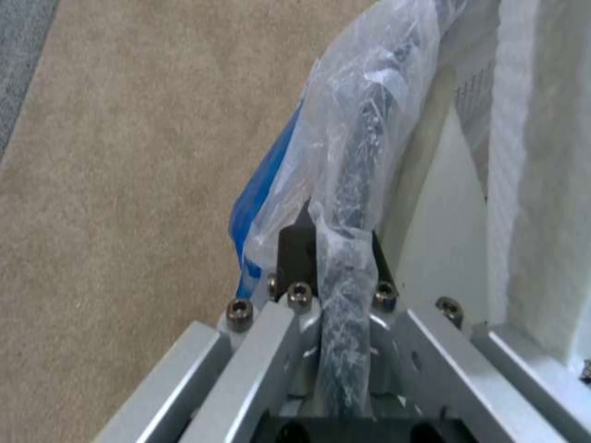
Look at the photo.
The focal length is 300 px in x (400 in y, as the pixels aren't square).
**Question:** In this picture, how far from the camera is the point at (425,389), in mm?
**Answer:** The camera is 82mm from the point at (425,389).

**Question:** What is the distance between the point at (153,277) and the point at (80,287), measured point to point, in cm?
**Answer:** Straight line: 8.9cm.

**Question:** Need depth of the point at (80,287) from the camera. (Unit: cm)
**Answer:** Roughly 37.7cm.

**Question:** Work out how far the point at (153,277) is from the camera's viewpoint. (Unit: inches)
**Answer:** Approximately 15.4in.

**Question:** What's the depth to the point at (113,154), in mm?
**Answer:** That's 447mm.

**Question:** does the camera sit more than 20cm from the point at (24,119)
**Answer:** Yes

